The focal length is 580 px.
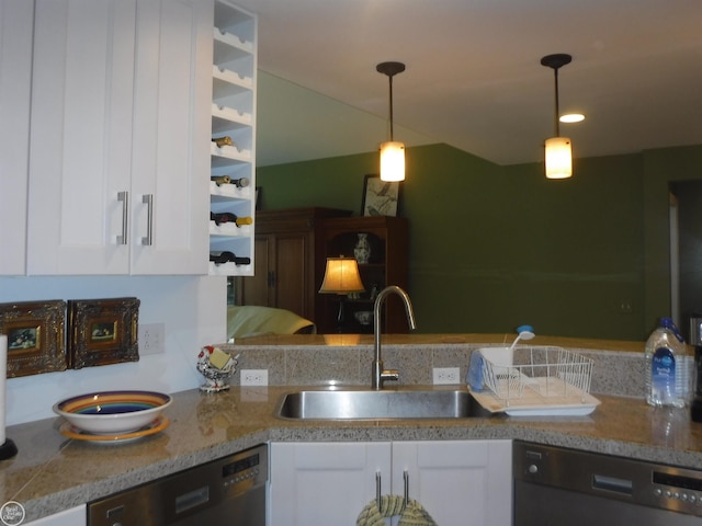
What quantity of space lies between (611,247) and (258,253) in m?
3.45

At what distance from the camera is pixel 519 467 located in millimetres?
1657

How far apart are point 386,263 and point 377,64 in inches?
115

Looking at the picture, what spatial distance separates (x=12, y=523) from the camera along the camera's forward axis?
3.61 feet

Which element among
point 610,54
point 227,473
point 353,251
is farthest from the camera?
point 353,251

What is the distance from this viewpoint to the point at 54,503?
1.16m

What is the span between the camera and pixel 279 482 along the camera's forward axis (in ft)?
5.41

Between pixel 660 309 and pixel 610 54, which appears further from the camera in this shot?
pixel 660 309

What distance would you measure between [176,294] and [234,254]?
0.26m

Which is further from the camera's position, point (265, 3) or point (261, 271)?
point (261, 271)

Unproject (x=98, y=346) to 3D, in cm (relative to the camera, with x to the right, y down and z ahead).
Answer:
(-79, 26, 181)

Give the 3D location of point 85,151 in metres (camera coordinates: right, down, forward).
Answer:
(-0.70, -0.29, 1.52)

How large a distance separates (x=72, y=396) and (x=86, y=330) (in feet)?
0.66

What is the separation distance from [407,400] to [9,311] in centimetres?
130

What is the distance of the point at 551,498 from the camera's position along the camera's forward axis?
1.60 m

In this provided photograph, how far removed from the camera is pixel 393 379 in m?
2.08

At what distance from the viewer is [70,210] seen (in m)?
1.49

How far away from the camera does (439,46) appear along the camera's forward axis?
2490 mm

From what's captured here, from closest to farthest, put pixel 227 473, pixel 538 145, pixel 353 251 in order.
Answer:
1. pixel 227 473
2. pixel 538 145
3. pixel 353 251

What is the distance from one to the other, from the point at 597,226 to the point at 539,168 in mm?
707

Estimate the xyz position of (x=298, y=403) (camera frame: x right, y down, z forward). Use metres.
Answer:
(-0.19, 0.51, 2.09)

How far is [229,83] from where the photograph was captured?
206cm

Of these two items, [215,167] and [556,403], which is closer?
[556,403]
